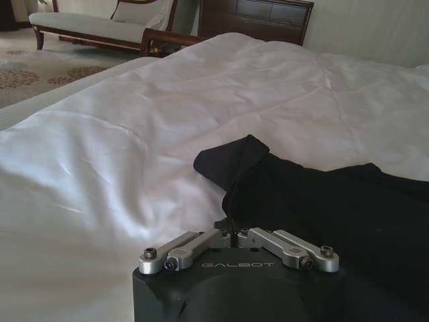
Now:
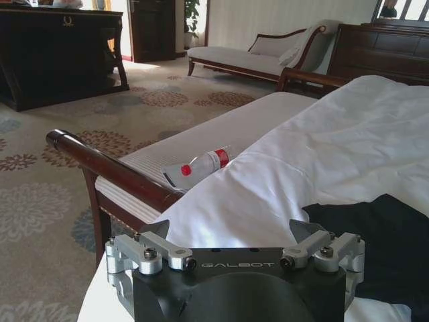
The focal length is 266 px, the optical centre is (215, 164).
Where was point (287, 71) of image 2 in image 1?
[150, 32]
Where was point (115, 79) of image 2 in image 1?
out of view
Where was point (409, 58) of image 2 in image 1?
[267, 24]
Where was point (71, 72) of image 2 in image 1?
out of view
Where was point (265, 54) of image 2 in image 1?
[130, 22]
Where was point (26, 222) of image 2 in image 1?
out of view
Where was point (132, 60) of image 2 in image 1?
out of view
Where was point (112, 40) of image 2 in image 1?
out of view
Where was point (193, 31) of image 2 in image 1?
out of view
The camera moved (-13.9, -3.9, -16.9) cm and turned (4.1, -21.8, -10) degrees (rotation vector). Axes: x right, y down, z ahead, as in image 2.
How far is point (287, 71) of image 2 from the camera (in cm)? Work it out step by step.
Match in image 1: (150, 32)
Lens distortion: small
With the camera's turn undone = (150, 32) rotated by (-4.1, 21.8, 10) degrees = (274, 55)
Shift in y = 55 - 71 = -16 px
Pixels from centre = 55 - 164 = -109 px
Depth = (focal length × move down - pixels from centre × move ahead) / shift = (266 × (-3.9) - (-109) × (-16.9)) / (-16) = (-1037.4 - 1842.1) / (-16) = -2879.5 / (-16) = 180.0 cm
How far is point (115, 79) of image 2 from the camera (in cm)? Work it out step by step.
Match in image 1: out of view, so can't triangulate
Estimated depth ≈ 312.1 cm
